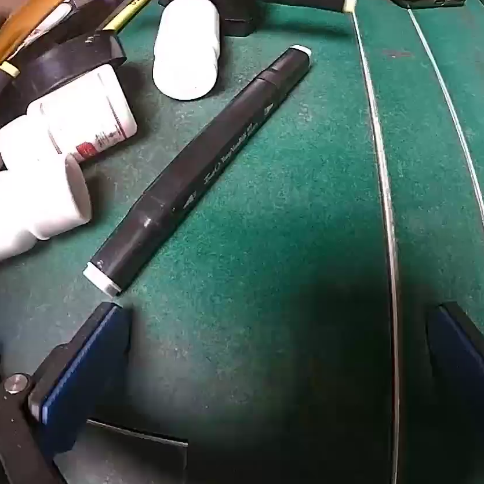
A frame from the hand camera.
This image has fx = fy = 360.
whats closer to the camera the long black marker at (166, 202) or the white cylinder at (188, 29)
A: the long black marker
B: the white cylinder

A

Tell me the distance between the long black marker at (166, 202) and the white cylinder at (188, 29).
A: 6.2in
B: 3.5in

B

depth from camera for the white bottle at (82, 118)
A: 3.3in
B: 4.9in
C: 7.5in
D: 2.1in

B

